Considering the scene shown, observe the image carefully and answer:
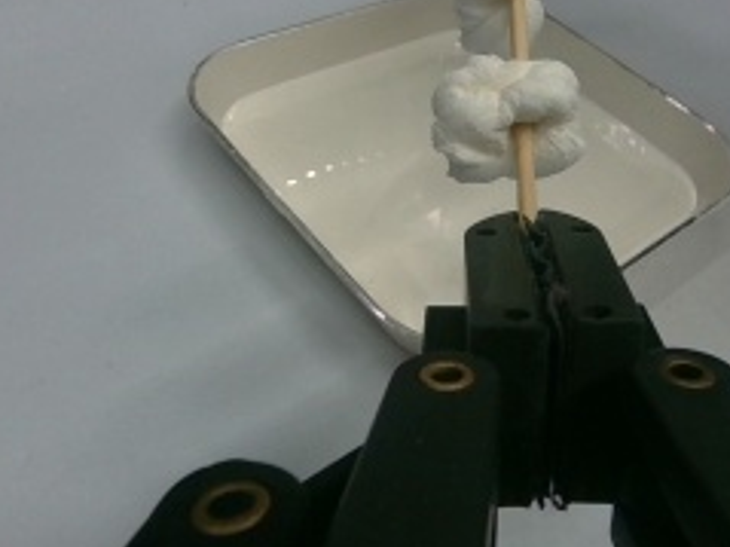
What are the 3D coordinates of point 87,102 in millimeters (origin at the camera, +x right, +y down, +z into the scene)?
(-96, -61, 247)

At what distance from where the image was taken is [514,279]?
87 millimetres

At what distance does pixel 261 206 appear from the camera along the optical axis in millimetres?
218

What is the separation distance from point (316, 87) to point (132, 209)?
0.274 ft

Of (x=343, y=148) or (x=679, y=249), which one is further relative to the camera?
(x=343, y=148)

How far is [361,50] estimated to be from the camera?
268mm

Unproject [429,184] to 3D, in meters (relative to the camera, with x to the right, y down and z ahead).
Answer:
(0.022, -0.030, 0.226)

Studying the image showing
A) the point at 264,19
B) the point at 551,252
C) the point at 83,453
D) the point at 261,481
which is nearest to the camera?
the point at 261,481

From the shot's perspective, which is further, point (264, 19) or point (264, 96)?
point (264, 19)

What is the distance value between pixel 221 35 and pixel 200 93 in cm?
6.4

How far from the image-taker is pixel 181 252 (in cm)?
20.5

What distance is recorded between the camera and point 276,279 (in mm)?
200

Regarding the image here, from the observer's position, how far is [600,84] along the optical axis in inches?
9.96

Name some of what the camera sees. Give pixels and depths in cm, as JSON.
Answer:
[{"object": "thin wooden skewer", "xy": [520, 126], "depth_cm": 13.4}, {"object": "white tray", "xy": [276, 65], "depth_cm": 25.1}]

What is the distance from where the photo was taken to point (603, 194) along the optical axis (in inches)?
8.88

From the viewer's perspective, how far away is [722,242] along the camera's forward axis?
21.5 cm

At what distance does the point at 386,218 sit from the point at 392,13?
103mm

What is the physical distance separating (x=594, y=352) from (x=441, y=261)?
13.0 cm
